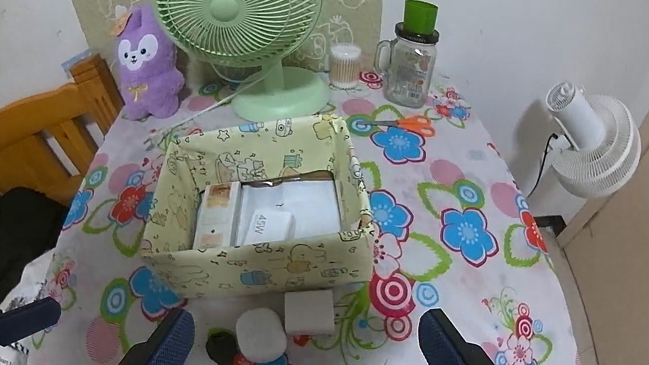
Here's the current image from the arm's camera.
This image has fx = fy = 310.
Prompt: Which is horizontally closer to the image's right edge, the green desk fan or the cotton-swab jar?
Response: the cotton-swab jar

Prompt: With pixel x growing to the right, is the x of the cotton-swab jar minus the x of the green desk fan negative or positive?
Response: positive

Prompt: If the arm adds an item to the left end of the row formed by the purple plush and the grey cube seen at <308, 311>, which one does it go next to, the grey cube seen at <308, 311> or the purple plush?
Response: the purple plush

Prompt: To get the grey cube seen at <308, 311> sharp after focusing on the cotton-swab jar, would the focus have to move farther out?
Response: no

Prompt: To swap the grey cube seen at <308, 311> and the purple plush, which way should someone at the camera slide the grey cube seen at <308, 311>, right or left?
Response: left

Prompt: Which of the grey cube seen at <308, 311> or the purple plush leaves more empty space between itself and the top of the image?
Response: the grey cube

